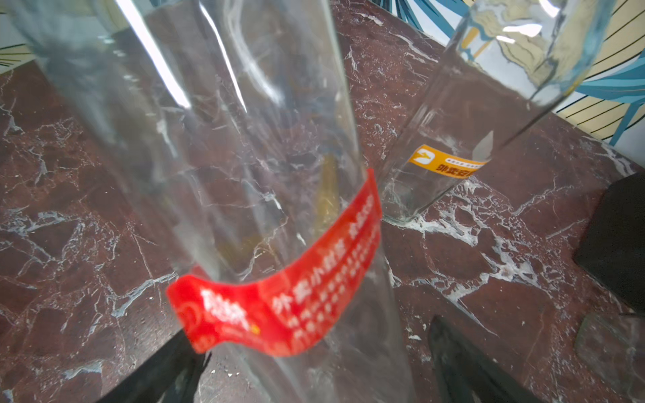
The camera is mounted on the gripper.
Laterally, the orange label at pixel [431, 158] lies away from the gripper tips by 7.9 cm to the right.
To face the bottle at pixel [522, 48] head-on, the arm should shift in its camera frame up.
Compared with the fingertips, the bottle at pixel [522, 48] sits off to the side by 9.0 cm to the right.
The along-axis distance from the fingertips to the bottle at pixel [522, 48] works out to 5.6 cm.
